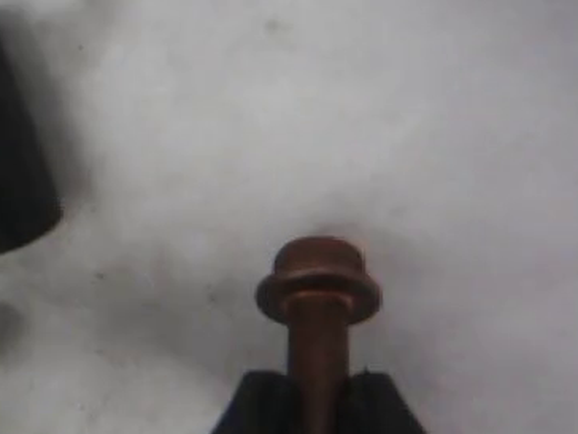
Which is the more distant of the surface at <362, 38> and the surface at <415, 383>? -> The surface at <415, 383>, I'd say.
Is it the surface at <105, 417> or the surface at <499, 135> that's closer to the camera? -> Should be the surface at <499, 135>.
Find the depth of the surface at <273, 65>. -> It's 132 millimeters away.
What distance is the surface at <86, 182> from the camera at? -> It's 140 millimeters away.
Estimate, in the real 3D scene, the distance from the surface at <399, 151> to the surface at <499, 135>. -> Just about 18 millimeters.
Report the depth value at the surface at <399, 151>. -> The depth is 139 millimeters.
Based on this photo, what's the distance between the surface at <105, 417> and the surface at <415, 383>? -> My estimate is 64 millimeters.
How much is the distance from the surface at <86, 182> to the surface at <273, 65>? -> That's roughly 39 millimeters.
